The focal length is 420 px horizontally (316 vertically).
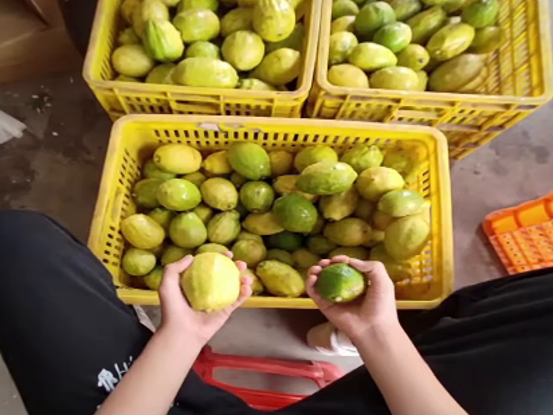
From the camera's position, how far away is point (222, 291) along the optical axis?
1.296 feet

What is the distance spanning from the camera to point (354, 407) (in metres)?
0.375

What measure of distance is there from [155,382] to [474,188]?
79.2cm

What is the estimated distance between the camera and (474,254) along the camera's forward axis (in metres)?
0.852

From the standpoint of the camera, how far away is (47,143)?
881mm

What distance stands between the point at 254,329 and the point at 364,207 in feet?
1.180

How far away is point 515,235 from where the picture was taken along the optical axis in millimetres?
806

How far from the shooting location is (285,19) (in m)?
0.690

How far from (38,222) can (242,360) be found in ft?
1.500

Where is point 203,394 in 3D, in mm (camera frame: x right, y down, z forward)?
(-76, 253, 390)

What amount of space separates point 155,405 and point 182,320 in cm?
10.2

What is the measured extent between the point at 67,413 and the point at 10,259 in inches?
7.65

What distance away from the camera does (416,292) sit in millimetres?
632

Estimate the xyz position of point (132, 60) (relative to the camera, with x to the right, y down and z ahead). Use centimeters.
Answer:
(-23.7, -30.5, 69.8)

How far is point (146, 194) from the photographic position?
0.675 meters

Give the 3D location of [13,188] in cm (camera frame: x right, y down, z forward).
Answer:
(-56.4, -5.2, 84.3)

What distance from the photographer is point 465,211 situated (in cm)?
88.8
